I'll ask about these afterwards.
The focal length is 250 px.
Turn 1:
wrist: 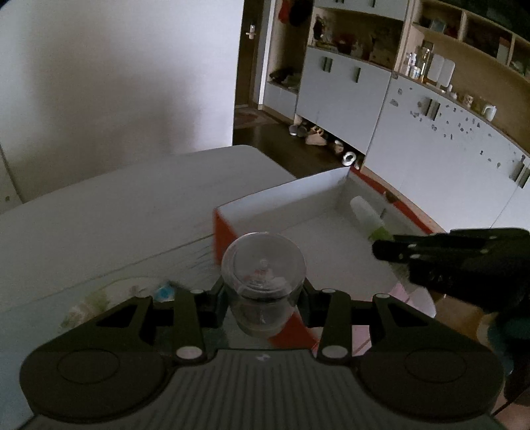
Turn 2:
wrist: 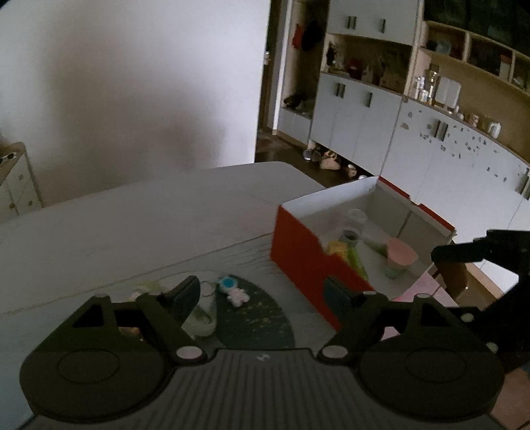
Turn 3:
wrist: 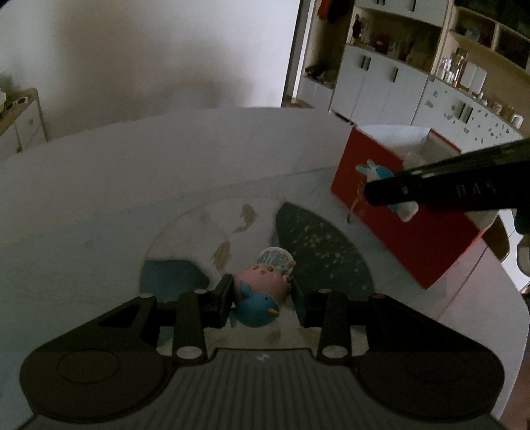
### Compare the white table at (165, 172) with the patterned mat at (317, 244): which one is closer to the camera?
the patterned mat

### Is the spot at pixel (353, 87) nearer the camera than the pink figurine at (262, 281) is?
no

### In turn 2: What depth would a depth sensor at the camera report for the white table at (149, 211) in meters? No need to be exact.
0.5 m

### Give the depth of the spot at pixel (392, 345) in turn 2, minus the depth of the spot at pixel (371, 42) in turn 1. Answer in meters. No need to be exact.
-1.7 m

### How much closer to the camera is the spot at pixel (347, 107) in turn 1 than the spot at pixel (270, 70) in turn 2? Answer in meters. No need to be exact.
0.8 m

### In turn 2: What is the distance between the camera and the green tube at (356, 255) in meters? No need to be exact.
0.4 m

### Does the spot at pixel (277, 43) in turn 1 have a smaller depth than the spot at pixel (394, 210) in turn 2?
no

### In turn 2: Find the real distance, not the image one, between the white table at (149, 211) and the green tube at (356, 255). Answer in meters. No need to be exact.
0.4 m

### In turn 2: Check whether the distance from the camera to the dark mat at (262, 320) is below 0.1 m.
no

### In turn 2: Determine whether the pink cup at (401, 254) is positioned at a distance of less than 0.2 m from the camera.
no

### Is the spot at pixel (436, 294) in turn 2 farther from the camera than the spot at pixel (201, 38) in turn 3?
no

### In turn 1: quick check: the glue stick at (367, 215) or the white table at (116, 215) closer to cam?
the glue stick

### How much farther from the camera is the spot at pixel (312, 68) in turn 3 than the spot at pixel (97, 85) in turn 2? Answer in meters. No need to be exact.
1.8 m

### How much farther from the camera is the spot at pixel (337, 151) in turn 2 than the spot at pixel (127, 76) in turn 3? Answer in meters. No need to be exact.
1.6 m

